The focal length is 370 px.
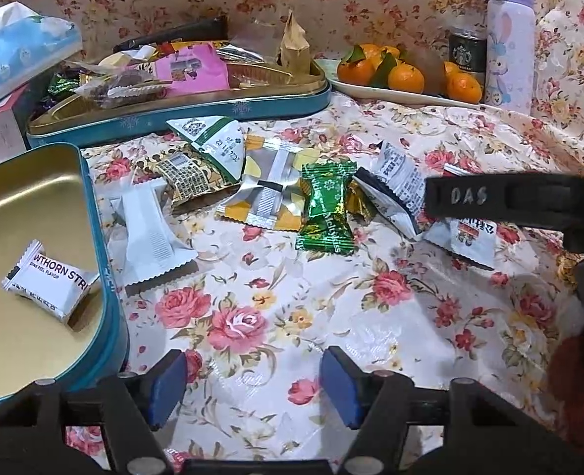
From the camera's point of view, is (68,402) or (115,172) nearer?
(68,402)

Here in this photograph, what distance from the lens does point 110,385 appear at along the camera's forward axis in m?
0.084

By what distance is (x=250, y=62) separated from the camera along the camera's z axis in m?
0.338

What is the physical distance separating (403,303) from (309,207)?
2.93 inches

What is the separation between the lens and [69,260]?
0.643 ft

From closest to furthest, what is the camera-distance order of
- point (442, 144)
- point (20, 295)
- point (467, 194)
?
point (467, 194) < point (20, 295) < point (442, 144)

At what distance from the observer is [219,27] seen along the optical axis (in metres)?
0.392

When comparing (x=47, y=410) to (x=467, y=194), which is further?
(x=467, y=194)

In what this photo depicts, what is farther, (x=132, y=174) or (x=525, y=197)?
(x=132, y=174)

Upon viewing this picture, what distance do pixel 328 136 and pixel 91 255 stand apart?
0.203 meters

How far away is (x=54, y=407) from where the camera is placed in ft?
0.221

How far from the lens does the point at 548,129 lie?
0.316m

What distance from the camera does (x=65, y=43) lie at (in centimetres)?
31.6

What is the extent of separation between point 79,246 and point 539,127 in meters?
0.444

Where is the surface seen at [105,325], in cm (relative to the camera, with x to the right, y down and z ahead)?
(-7.6, 3.5, 13.4)

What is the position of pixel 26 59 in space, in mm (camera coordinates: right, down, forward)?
(-263, -193, 273)

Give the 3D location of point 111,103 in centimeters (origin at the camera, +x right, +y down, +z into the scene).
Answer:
(-15.1, -11.9, 27.6)

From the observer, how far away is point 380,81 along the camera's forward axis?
1.207 ft

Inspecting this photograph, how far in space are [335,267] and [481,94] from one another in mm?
323

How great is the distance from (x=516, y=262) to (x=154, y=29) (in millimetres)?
479

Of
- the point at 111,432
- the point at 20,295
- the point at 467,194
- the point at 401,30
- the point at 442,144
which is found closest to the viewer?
the point at 111,432

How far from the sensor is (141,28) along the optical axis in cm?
40.4

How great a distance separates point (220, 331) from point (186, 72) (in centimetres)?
25.8
